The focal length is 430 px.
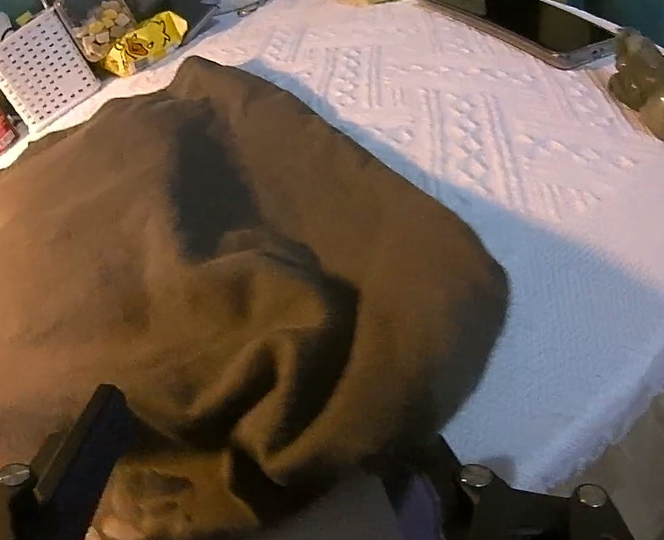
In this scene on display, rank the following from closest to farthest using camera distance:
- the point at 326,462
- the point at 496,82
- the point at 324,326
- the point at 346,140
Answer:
the point at 326,462 < the point at 324,326 < the point at 346,140 < the point at 496,82

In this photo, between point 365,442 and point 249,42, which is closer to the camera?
point 365,442

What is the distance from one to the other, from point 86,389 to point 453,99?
222 mm

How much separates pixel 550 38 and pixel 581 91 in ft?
0.179

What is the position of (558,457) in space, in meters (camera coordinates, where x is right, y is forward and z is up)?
(0.069, 0.105, -0.053)

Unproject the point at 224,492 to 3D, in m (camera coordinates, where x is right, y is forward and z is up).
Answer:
(-0.027, 0.106, -0.062)

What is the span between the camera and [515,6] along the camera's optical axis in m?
0.264

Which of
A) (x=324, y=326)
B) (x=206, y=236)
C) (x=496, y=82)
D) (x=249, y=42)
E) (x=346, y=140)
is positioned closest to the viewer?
(x=324, y=326)

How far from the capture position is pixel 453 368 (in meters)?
0.115

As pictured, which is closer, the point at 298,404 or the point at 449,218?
the point at 298,404

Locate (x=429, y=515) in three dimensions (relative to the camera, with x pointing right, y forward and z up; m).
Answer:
(0.022, 0.075, -0.048)

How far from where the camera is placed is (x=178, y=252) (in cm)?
16.7

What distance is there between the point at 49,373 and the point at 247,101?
0.186m

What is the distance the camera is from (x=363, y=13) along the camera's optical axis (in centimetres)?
32.8

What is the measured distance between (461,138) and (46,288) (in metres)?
0.215

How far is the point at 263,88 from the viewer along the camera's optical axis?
0.247 meters

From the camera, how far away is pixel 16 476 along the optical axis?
61 mm

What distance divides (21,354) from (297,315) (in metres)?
0.132

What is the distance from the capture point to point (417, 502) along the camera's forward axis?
0.267 feet

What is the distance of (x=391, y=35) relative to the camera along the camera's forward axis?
0.284 m

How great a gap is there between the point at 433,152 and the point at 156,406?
0.157 meters

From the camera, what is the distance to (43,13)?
0.304 metres

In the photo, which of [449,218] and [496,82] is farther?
[496,82]
